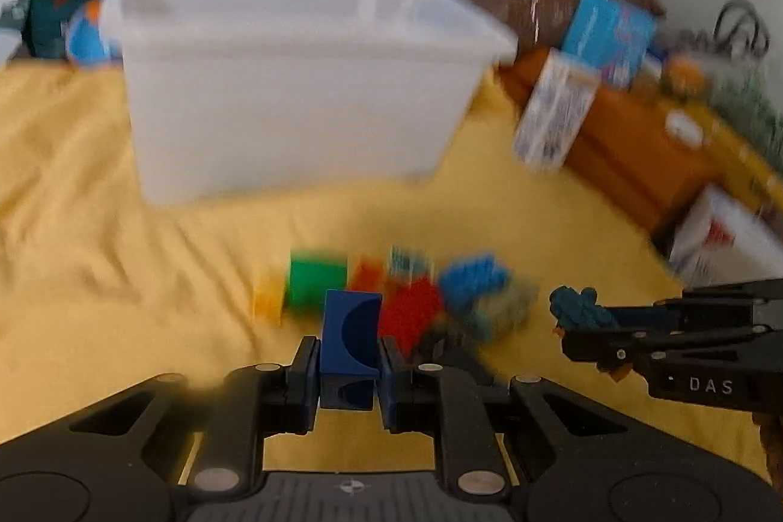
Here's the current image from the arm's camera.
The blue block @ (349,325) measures 2 cm across.
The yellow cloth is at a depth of 20 cm.
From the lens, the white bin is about 23 cm away.
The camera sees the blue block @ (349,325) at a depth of 14 cm.
